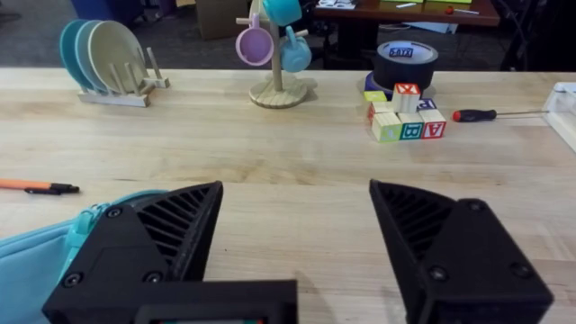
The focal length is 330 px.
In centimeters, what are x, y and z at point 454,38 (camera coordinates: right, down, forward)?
(139.3, -102.8, 283.0)

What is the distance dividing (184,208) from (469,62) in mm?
2788

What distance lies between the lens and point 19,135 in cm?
49.4

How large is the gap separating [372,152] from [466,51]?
2646 mm

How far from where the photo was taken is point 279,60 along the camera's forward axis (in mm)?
528

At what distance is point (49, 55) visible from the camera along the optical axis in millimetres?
3017

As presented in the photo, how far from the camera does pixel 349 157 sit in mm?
439

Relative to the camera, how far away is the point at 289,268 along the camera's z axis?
31.6cm

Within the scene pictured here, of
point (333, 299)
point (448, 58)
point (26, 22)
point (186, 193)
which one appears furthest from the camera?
point (26, 22)

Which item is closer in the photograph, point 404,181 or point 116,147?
point 404,181

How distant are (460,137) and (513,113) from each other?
4.79 inches

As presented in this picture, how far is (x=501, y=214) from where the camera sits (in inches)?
14.23

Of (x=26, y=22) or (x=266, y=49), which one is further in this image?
(x=26, y=22)

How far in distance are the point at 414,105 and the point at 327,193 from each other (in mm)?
184

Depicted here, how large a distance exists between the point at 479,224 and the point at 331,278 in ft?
0.666

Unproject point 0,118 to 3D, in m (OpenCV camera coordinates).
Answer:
(-0.470, -0.063, 0.530)

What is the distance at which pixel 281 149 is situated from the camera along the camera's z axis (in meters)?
0.454

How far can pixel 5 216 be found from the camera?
1.224 feet

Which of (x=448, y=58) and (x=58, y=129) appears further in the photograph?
(x=448, y=58)

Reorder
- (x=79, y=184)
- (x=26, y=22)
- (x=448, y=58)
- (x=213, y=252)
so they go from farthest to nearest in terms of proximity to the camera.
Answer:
(x=26, y=22) → (x=448, y=58) → (x=79, y=184) → (x=213, y=252)

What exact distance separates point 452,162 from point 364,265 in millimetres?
202

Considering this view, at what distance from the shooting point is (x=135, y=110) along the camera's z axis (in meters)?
0.541

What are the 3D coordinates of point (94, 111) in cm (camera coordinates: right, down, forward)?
(-32.5, -7.6, 54.1)
